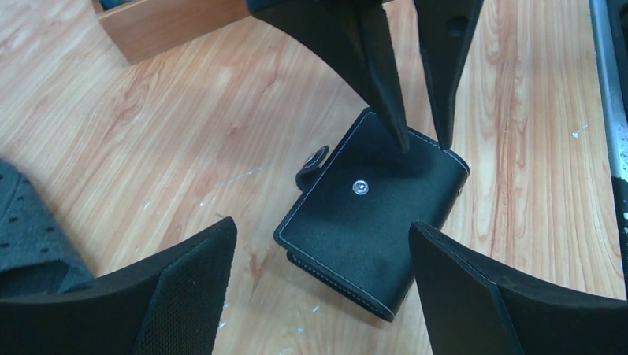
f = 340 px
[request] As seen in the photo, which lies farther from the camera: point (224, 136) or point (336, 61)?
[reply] Probably point (224, 136).
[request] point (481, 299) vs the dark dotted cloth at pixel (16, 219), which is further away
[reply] The dark dotted cloth at pixel (16, 219).
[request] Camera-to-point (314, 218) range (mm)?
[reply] Depth: 186 millimetres.
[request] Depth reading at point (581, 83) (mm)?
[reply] 248 millimetres, roughly.
